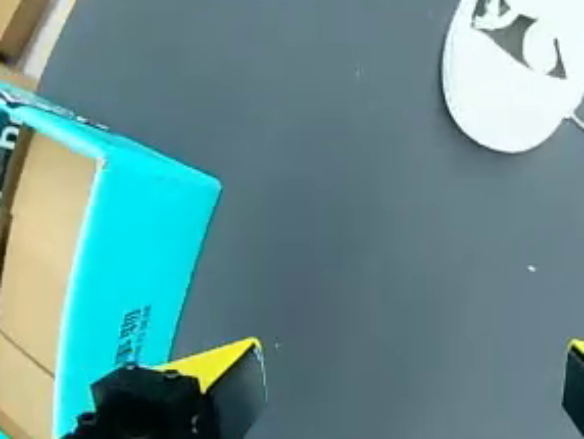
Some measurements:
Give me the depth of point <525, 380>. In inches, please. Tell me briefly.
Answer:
The estimated depth of point <525, 380> from the camera is 10.8 in.
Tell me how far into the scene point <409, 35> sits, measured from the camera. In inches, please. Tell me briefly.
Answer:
Point <409, 35> is at a depth of 11.3 in.
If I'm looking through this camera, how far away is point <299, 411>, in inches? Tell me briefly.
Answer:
The estimated depth of point <299, 411> from the camera is 12.3 in.
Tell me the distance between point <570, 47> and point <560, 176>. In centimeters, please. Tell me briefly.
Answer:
As the crow flies, point <570, 47> to point <560, 176> is 10.2 cm.
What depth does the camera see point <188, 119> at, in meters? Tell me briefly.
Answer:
The camera sees point <188, 119> at a depth of 0.326 m.
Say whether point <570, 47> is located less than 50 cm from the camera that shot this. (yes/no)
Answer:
yes
